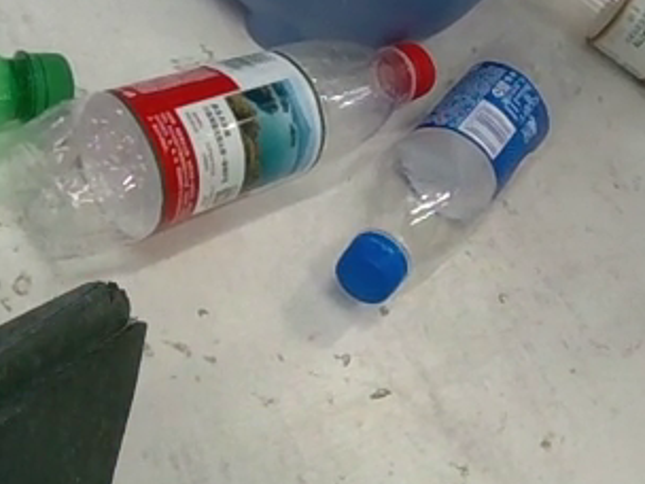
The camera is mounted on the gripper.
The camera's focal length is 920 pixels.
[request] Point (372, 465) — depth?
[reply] The depth is 421 mm.
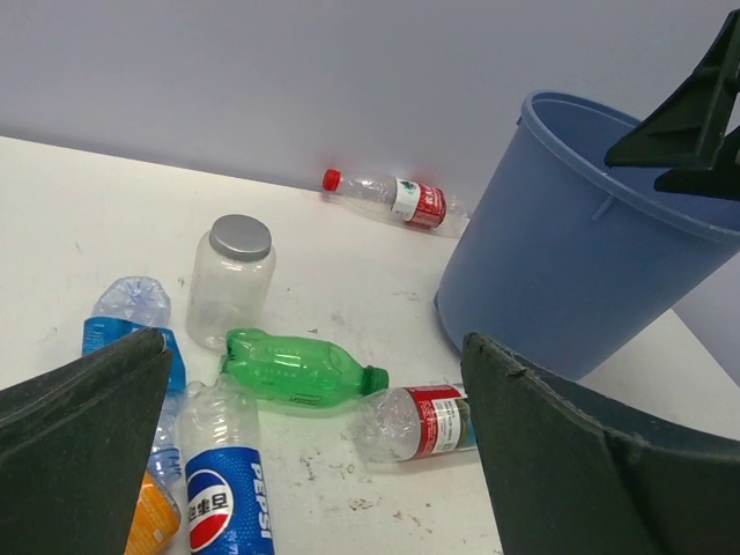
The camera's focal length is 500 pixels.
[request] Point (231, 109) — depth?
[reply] The depth is 651 mm.
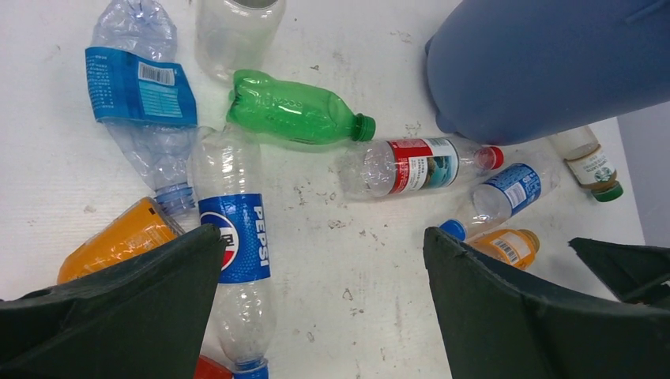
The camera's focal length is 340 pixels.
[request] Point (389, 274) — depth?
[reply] The depth is 405 mm.
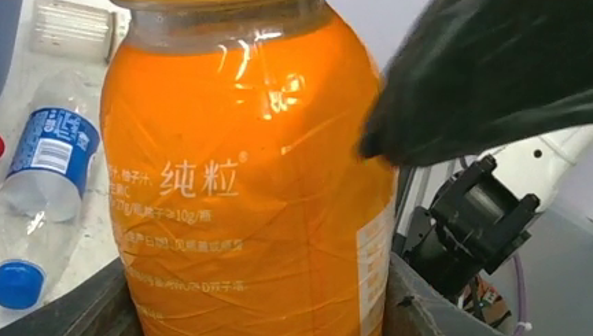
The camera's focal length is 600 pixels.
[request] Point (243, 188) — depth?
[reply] The depth is 91 mm.
